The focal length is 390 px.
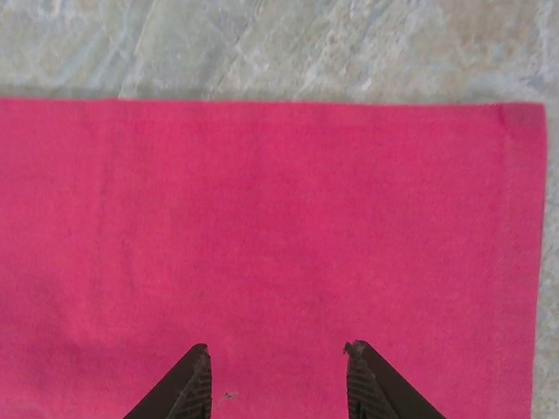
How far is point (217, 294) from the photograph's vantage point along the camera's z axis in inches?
8.90

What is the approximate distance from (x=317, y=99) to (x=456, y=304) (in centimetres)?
13.8

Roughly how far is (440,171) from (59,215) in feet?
0.742

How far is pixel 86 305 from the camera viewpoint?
0.763 ft

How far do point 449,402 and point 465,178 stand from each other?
0.124 m

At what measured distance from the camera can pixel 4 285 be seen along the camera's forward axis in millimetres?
238

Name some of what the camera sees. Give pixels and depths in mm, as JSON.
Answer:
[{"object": "hem", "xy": [522, 279], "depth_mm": 213}]

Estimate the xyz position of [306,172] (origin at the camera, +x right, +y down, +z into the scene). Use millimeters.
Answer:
(15, -21, 225)

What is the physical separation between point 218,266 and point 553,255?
184 millimetres

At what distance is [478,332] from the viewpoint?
0.700 feet

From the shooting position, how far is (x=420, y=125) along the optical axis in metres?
0.221

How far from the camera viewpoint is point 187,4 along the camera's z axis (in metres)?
0.236

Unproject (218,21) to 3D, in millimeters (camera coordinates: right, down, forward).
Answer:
(-37, -112, 234)

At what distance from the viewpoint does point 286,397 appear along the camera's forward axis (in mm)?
220

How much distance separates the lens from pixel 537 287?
0.696 ft
